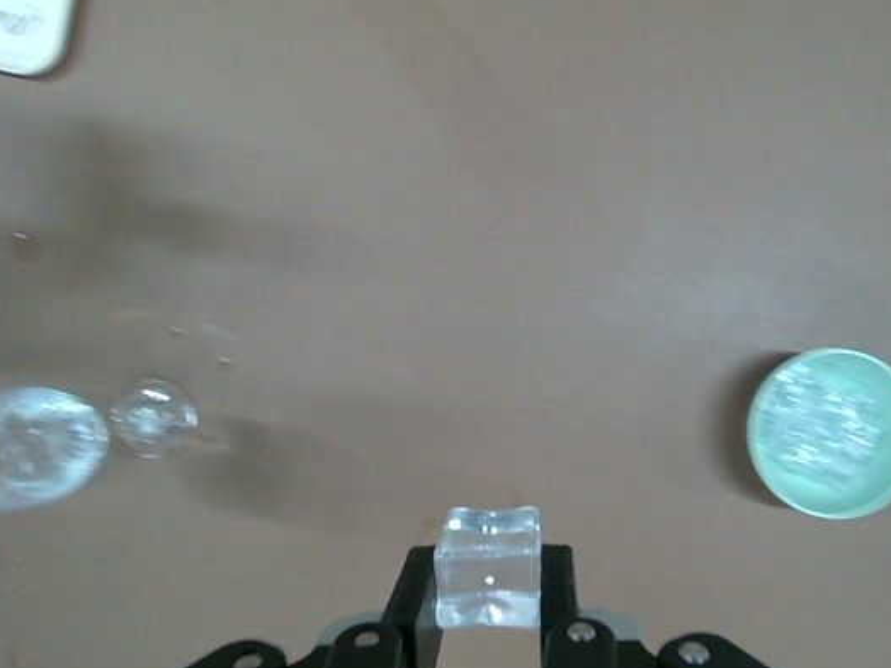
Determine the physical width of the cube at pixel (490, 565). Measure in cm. ~2.4 centimetres
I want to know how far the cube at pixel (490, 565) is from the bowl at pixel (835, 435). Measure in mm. ~483 millimetres
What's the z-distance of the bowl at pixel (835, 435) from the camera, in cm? ~54.9 centimetres
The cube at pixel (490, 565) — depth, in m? ~0.145 metres
